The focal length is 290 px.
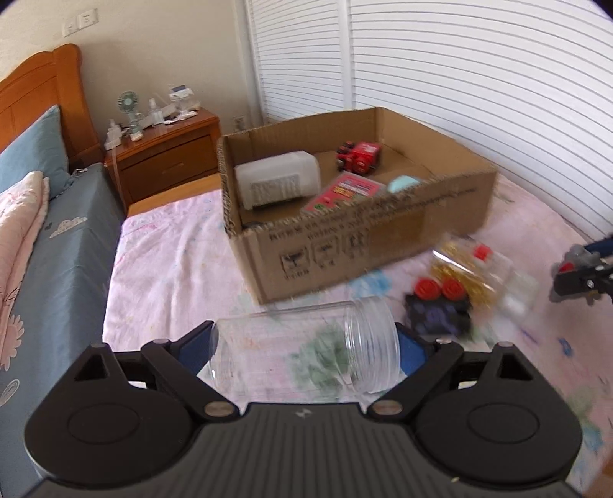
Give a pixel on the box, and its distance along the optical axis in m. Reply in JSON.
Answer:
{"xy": [367, 249], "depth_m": 0.222}

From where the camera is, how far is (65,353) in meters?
0.300

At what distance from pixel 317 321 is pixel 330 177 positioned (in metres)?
0.247

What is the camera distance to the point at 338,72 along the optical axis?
745mm

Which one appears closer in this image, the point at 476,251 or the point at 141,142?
the point at 476,251

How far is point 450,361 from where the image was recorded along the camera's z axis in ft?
0.255

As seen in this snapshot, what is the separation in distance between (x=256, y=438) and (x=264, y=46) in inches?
55.77

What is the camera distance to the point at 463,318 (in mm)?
173

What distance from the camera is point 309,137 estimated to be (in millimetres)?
395

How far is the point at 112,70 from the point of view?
0.868 m

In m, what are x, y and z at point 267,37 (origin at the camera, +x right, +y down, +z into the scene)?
(-0.157, -0.979, 0.988)

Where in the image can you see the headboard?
(41, 88)

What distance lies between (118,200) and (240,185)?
960 millimetres

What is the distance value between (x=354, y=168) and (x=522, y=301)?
0.815ft

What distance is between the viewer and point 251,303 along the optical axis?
0.235 meters

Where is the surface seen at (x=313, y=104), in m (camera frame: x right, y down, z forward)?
(0.041, -0.578, 0.976)

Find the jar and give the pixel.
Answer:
(302, 351)

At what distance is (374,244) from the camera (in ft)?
0.726

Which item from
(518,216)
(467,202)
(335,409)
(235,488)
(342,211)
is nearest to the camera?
(235,488)

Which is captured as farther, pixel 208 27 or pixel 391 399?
pixel 208 27
